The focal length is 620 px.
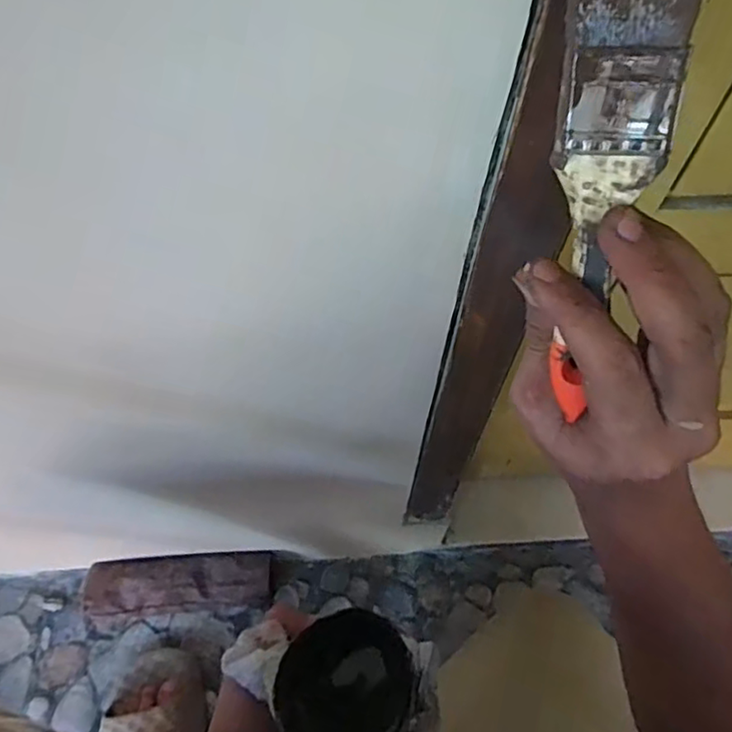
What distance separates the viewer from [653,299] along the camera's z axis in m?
0.196

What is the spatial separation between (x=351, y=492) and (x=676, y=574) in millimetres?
370

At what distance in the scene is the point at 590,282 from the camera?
21.3 cm

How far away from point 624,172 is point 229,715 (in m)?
0.321

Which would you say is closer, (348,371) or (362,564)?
(348,371)

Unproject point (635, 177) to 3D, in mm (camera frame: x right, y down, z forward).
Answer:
(86, -61, 193)

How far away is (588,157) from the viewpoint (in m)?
0.192

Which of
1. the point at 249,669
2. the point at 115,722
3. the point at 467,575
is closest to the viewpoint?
the point at 249,669

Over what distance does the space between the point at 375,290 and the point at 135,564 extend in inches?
18.19

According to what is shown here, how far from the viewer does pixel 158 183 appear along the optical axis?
48.3cm

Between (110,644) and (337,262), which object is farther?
(110,644)

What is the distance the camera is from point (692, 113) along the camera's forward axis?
1.059 ft

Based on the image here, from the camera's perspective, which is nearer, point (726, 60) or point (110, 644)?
point (726, 60)

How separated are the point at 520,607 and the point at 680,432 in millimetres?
475

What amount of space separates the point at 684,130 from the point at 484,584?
62.9cm

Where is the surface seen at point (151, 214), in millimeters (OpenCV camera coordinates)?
(-172, -124, 493)

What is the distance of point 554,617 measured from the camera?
2.124 feet

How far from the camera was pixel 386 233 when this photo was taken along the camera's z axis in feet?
1.822

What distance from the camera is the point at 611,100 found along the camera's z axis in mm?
182

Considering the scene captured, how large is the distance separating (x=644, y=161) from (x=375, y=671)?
282mm

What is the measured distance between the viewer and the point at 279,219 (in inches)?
21.19

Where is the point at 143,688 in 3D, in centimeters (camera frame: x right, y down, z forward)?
(-25.3, 36.2, 75.7)

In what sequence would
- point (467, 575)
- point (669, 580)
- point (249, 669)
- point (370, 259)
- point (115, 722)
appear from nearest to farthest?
point (669, 580) → point (249, 669) → point (370, 259) → point (115, 722) → point (467, 575)
